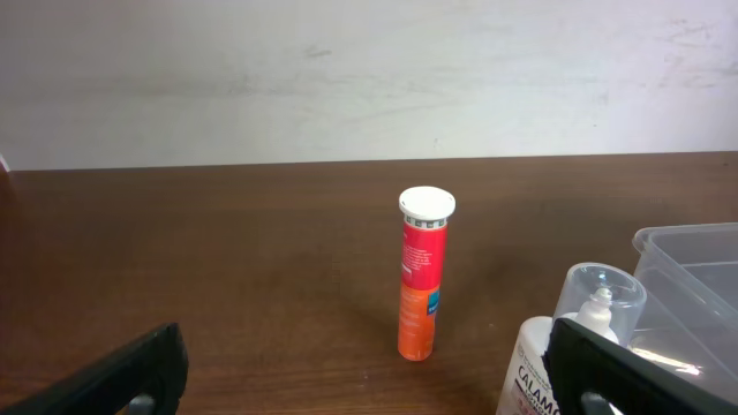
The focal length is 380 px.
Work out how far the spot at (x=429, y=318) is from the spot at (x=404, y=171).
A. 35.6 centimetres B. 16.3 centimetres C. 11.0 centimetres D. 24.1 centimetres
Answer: A. 35.6 centimetres
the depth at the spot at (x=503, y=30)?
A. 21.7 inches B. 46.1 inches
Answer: A. 21.7 inches
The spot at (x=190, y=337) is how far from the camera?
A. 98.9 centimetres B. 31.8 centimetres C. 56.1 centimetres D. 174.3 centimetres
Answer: B. 31.8 centimetres
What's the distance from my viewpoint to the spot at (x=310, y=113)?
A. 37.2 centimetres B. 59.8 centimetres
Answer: B. 59.8 centimetres
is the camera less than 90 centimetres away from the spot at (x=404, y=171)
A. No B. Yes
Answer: B. Yes
